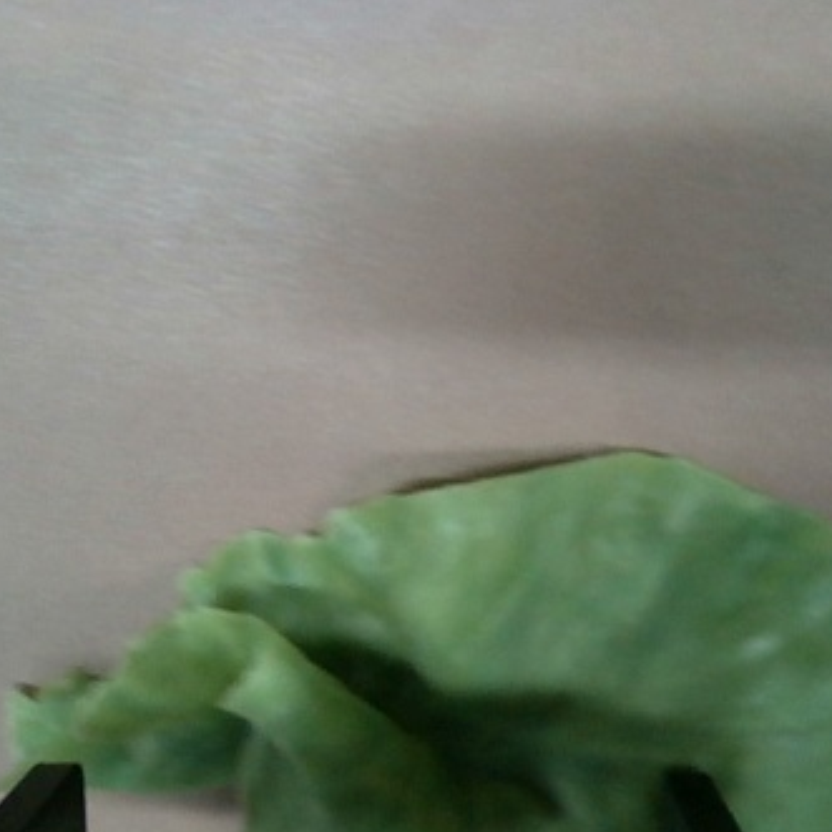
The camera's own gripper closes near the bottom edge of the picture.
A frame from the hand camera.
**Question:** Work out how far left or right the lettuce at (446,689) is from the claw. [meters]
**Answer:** Right by 0.012 metres

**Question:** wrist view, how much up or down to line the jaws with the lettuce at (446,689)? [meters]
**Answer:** Up by 0.026 metres

